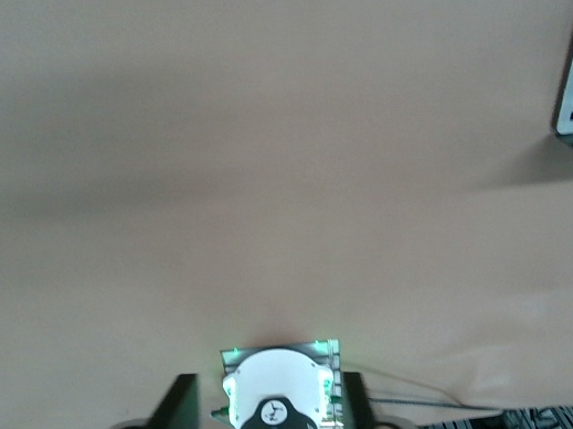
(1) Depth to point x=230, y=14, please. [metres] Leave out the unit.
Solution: 0.449
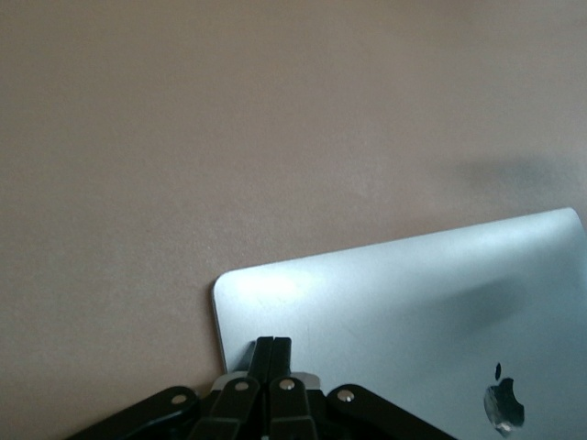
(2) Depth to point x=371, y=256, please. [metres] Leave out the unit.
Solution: 0.202
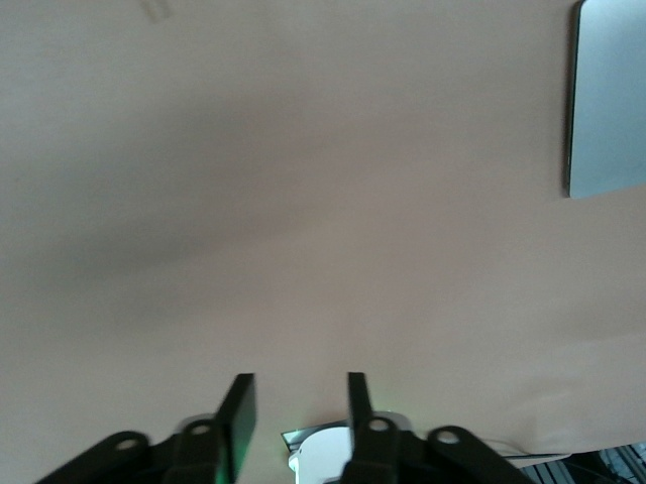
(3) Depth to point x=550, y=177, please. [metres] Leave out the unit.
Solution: 0.455
